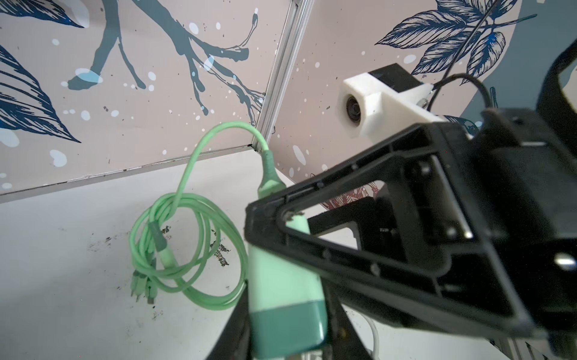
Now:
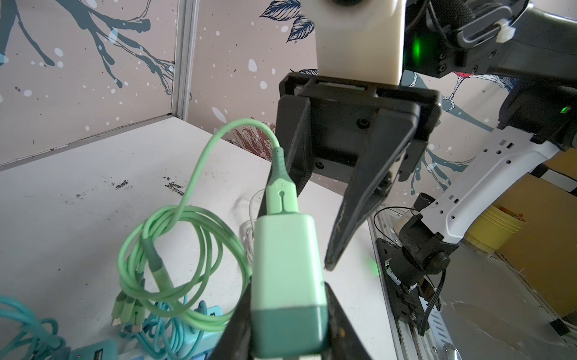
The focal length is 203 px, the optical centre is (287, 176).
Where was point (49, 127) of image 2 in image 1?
[128, 148]
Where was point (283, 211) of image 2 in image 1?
moved
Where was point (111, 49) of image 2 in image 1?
[204, 76]
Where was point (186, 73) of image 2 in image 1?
[275, 105]
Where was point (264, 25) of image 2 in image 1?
[378, 54]
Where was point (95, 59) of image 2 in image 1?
[186, 85]
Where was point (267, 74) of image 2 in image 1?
hidden
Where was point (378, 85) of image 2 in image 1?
moved
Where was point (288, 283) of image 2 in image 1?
moved
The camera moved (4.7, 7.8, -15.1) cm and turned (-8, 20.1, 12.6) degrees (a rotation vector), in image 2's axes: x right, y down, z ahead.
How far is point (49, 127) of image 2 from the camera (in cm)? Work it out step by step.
Match in image 1: (128, 148)
Lens distortion: small
Without the rotation = (128, 148) rotated by (8, -20.1, -12.6) degrees = (-55, 162)
Shift in x = -55 − 49 = -104 px
Pixels from centre = -55 − 287 = -342 px
Depth = (focal length × move right − pixels from centre × move ahead) ÷ shift = (203 × 4.7 − (-342) × (-15.1)) ÷ (-104) = (954.1 − 5164.2) ÷ (-104) = -4210.1 ÷ (-104) = 40.5 cm
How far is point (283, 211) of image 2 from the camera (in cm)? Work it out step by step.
Match in image 1: it moved, so can't triangulate
Depth ≈ 9.0 cm
